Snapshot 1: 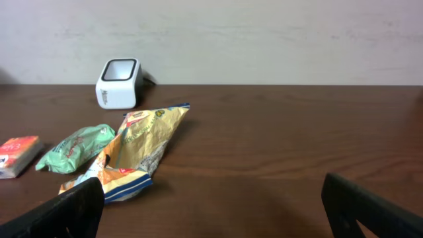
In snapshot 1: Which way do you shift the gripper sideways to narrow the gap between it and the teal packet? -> Left.
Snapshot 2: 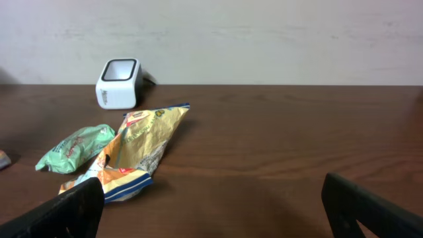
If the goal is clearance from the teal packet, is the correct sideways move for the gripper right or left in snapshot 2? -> Right.
